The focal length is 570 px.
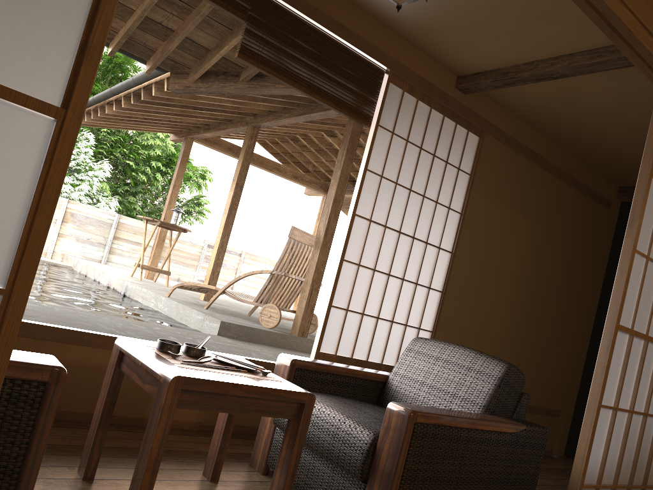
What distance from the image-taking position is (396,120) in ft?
11.7

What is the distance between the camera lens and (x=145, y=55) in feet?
13.9

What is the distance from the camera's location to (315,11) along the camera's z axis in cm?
310

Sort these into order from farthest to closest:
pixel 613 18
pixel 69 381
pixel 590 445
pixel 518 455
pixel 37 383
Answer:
pixel 69 381
pixel 518 455
pixel 590 445
pixel 613 18
pixel 37 383

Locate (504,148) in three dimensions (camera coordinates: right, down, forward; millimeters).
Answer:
(1332, -807, 4226)

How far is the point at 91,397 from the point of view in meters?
2.60

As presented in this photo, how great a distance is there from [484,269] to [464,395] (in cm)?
187

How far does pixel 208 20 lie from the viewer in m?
3.84

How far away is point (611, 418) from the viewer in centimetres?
213

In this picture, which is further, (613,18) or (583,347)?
(583,347)

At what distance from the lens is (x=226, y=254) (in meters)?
9.67

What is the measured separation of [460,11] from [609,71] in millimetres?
967

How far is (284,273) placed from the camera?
4512mm

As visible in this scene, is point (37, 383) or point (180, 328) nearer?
point (37, 383)

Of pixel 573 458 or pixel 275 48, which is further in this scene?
pixel 573 458

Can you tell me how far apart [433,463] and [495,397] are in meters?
0.54

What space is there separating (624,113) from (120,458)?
3595 mm

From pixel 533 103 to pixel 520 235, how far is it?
40.9 inches

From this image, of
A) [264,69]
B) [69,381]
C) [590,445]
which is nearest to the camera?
[590,445]

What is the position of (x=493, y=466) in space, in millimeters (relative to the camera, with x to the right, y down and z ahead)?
(667, 835, 2251)

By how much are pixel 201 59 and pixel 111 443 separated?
2.93 metres

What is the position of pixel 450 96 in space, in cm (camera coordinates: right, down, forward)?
(83, -107, 379)

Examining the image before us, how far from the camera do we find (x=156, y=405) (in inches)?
65.1
